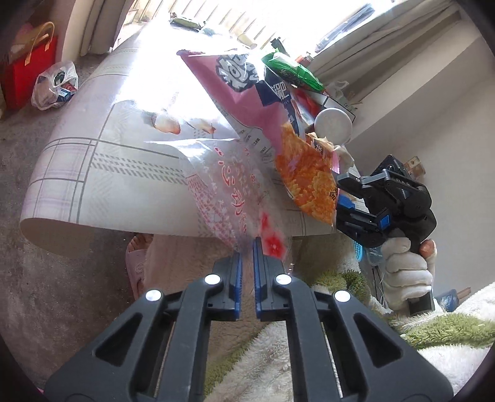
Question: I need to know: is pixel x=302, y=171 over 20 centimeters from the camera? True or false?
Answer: false

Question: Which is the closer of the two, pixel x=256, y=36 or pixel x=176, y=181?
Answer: pixel x=176, y=181

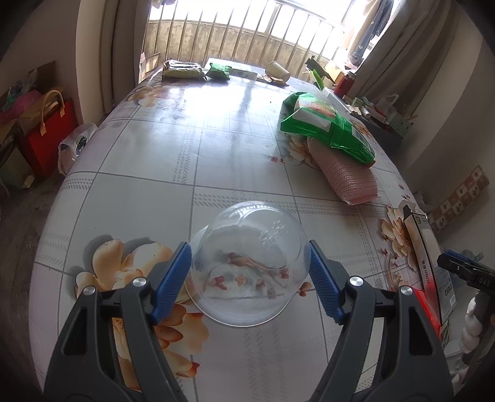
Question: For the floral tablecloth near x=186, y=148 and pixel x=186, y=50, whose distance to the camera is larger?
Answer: pixel x=186, y=50

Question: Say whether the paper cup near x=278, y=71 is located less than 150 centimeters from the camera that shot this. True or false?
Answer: true

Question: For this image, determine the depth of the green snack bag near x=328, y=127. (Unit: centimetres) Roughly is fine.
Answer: ~21 centimeters

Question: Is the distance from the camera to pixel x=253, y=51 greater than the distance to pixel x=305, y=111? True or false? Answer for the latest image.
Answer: true

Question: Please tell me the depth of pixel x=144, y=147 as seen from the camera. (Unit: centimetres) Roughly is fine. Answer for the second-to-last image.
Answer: ~12 centimeters

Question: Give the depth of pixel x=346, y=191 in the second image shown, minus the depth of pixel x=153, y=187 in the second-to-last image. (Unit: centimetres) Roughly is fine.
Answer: 8 centimeters

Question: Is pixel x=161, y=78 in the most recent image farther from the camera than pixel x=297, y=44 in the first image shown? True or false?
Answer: false

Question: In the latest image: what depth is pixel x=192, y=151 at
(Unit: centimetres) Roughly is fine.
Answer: ~19 centimeters

